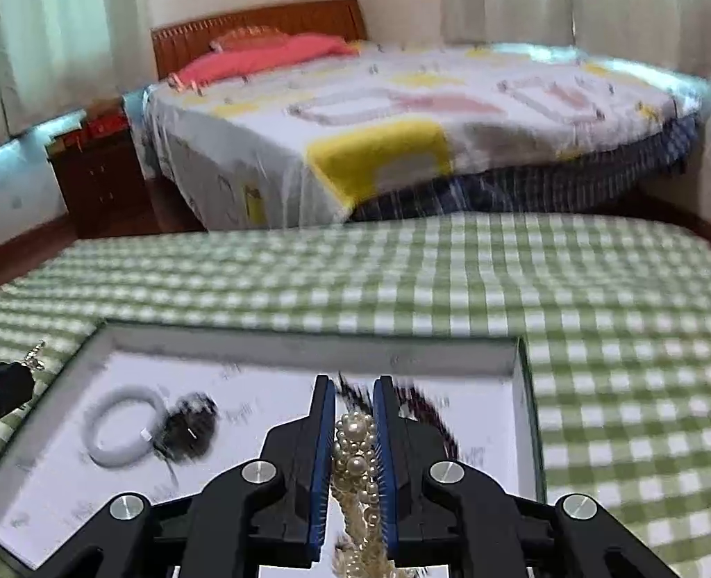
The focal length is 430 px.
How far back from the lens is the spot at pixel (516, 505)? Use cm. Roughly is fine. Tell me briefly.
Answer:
7 centimetres.
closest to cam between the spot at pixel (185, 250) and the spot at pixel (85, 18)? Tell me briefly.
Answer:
The spot at pixel (185, 250), by the look of it.
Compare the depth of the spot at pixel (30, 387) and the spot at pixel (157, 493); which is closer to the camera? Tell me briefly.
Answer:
The spot at pixel (30, 387).
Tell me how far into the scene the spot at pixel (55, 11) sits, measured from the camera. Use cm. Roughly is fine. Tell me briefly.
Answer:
I'd estimate 148 centimetres.
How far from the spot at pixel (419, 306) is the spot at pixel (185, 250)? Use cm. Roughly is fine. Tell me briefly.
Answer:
roughly 31 centimetres
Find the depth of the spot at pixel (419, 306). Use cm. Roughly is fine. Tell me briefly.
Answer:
That's 33 centimetres.
